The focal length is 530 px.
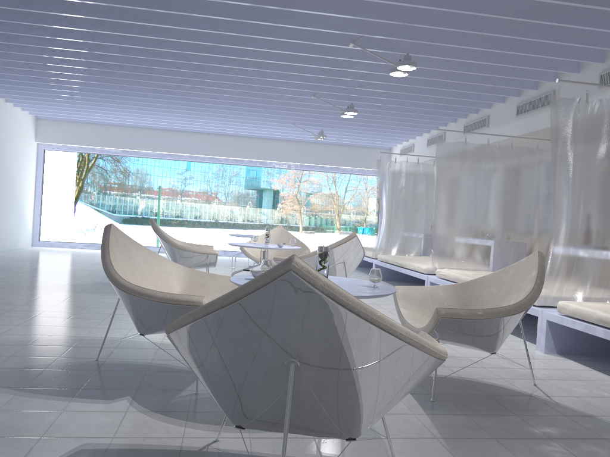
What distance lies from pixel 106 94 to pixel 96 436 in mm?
6528

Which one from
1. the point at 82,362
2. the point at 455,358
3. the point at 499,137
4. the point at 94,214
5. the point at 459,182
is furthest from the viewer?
the point at 94,214

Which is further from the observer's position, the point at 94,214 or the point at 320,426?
the point at 94,214

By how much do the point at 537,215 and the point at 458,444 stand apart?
15.5ft

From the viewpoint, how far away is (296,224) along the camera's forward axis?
41.4 feet

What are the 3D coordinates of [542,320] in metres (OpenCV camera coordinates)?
(1.72, 0.67, 3.82)

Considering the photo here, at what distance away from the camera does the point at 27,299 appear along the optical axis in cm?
460

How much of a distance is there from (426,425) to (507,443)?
1.06 ft

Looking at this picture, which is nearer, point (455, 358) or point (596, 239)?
point (455, 358)

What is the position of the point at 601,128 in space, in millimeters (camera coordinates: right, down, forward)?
(2159, -731, 3849)

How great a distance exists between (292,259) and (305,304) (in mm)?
119

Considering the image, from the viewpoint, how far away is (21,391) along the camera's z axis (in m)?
2.36

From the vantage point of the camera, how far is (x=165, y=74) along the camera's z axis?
248 inches

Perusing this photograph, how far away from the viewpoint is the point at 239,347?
140 cm

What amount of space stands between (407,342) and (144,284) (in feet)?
6.31

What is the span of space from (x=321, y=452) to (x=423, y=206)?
22.0 feet

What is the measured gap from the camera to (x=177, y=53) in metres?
5.62

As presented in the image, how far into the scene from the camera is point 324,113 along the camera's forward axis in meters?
8.00

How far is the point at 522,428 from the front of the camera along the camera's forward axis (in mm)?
2295

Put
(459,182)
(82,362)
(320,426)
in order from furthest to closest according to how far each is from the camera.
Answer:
(459,182) > (82,362) > (320,426)

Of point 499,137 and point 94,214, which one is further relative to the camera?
point 94,214

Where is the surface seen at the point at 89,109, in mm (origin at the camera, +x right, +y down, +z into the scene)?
(-3608, -1996, 8826)

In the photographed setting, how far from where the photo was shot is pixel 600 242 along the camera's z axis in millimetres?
3868
